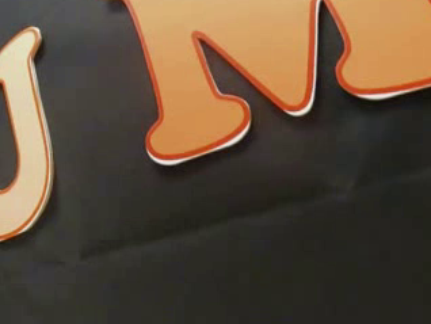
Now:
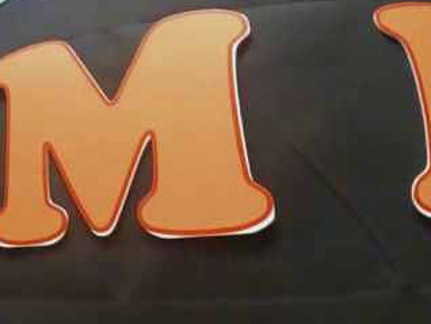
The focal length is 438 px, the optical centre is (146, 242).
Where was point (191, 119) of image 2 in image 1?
out of view
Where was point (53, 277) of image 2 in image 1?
[242, 187]
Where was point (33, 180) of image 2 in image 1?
[190, 77]
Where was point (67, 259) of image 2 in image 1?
[256, 160]
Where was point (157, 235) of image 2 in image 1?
[370, 97]
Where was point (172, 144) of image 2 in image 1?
[348, 0]
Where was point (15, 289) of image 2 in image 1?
[199, 214]
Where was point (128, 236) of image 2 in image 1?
[330, 110]
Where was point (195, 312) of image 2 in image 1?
out of view
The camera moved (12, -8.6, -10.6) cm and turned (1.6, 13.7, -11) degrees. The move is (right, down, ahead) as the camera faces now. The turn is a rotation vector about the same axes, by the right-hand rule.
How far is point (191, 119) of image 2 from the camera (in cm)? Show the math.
Match in image 1: out of view, so can't triangulate
Depth ≈ 44.7 cm
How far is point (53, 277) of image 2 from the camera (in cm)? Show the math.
Match in image 1: (242, 187)
Lens distortion: too large to triangulate
Depth ≈ 51.2 cm
